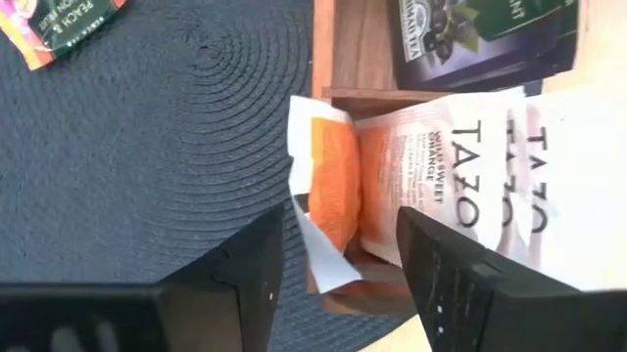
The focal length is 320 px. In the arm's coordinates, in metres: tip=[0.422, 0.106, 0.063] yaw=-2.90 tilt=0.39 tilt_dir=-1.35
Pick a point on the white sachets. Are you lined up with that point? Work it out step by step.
White sachets: pixel (442, 186)
Spot straight below the gripper: (341, 224)
Offset right in the image ≈ 0.032 m
Offset up in the image ≈ 0.015 m
Image right, in the arm's axes = (cos(yaw), sin(yaw)) = (cos(-2.90), sin(-2.90)) = (-0.971, -0.239)
Image up, in the arm's axes = (-sin(yaw), cos(yaw)) = (0.239, -0.971)
Move = offset right * image right + offset up * image up = 0.032 * (-0.971, -0.239) + 0.015 * (0.239, -0.971) = (-0.027, -0.022) m
Goal = tip + move = (0.422, 0.106) + (-0.027, -0.022) = (0.395, 0.084) m
Distance to move = sqrt((-0.027)^2 + (-0.022)^2) = 0.035 m
Lined up (within 0.02 m)? 0.035 >= 0.02, so no
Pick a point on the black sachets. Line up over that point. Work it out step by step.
Black sachets: pixel (481, 39)
Spot straight below the gripper: (341, 224)
Offset right in the image ≈ 0.054 m
Offset up in the image ≈ 0.072 m
Image right, in the arm's axes = (cos(yaw), sin(yaw)) = (cos(-2.90), sin(-2.90)) = (-0.971, -0.239)
Image up, in the arm's axes = (-sin(yaw), cos(yaw)) = (0.239, -0.971)
Move = offset right * image right + offset up * image up = 0.054 * (-0.971, -0.239) + 0.072 * (0.239, -0.971) = (-0.035, -0.083) m
Goal = tip + move = (0.422, 0.106) + (-0.035, -0.083) = (0.387, 0.023) m
Distance to move = sqrt((-0.035)^2 + (-0.083)^2) = 0.090 m
Lined up to begin with (within 0.02 m)? 0.090 >= 0.02, so no
